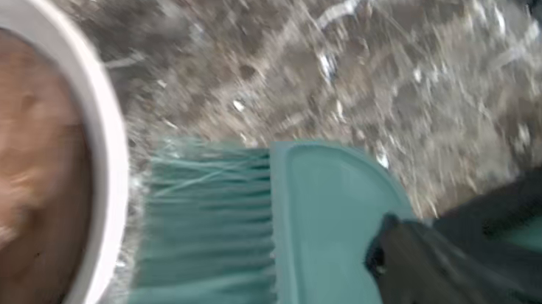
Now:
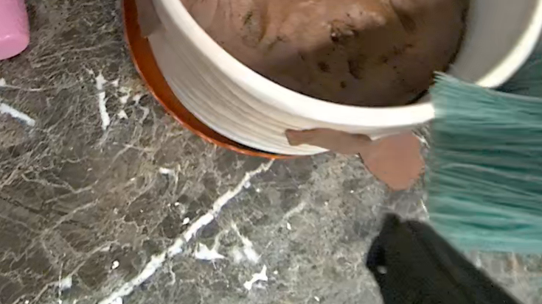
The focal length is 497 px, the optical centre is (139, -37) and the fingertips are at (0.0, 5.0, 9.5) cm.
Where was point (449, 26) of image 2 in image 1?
[77, 211]
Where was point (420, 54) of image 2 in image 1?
[51, 259]
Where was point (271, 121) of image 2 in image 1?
out of view
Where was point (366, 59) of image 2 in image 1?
out of view
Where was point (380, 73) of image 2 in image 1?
[14, 299]
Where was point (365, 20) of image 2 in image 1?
out of view
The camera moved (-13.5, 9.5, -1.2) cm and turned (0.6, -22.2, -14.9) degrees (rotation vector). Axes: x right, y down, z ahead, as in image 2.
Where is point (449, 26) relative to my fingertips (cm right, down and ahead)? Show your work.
In image 1: (77, 211)
Lens distortion: small
Corrected for the turn = (77, 211) rotated by (-0.6, 22.2, 14.9) degrees = (206, 219)
Parallax in x = 206 - 449 = -243 px
Pixels from centre = 206 - 139 = 67 px
Depth = (focal length * move right - pixels from centre * move ahead) / parallax = (497 * (-13.5) - 67 * (-1.2)) / (-243) = (-6709.5 - (-80.4)) / (-243) = -6629.1 / (-243) = 27.3 cm
Right of the camera: about 17.1 cm
Down from the camera: about 3.3 cm
Offset = (right, down, depth) - fingertips = (17.1, 3.3, 27.3) - (0.0, 5.0, 9.5) = (17.1, -1.7, 17.8) cm
Between the fingers? no
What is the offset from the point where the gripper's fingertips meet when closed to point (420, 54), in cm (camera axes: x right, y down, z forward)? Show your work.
In image 1: (51, 259)
Lens distortion: small
Corrected for the turn = (51, 259) rotated by (-0.6, 22.2, 14.9) degrees = (170, 252)
Parallax in x = 170 - 420 = -250 px
Pixels from centre = 170 - 139 = 31 px
Depth = (focal length * move right - pixels from centre * move ahead) / parallax = (497 * (-13.5) - 31 * (-1.2)) / (-250) = (-6709.5 - (-37.2)) / (-250) = -6672.3 / (-250) = 26.7 cm
Right of the camera: about 15.1 cm
Down from the camera: about 4.6 cm
Offset = (right, down, depth) - fingertips = (15.1, 4.6, 26.7) - (0.0, 5.0, 9.5) = (15.1, -0.4, 17.2) cm
Between the fingers? no
